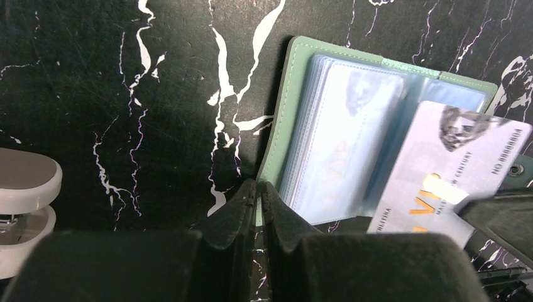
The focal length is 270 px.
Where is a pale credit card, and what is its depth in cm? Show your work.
Location: (463, 144)
Opposite edges: (398, 157), (490, 196)
Span in the image = sqrt((490 - 398)**2 + (196 - 157)**2) = 100 px
Physical span ~ 5.2 cm
Distance from the camera = focal length * physical span / span in the image = 270 * 5.2 / 100 = 14.0 cm
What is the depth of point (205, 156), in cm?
13.3
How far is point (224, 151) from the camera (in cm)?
13.6
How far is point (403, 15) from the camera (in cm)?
14.1
